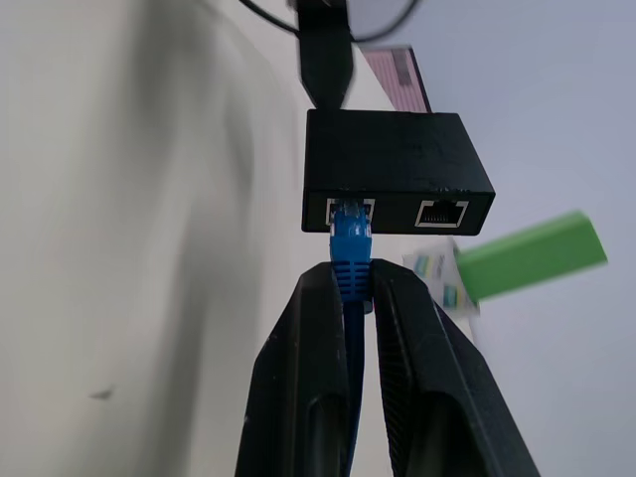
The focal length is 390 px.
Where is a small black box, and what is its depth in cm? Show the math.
Location: (411, 164)
Edges: (305, 170), (486, 174)
Apparent size = sqrt((486 - 305)**2 + (174 - 170)**2) = 181 px
Real size ~ 5.5 cm
Depth = focal length * real size / apparent size = 390 * 5.5 / 181 = 11.9 cm
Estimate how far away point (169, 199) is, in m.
0.17
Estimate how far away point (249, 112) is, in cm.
26.5
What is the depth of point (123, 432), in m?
0.12
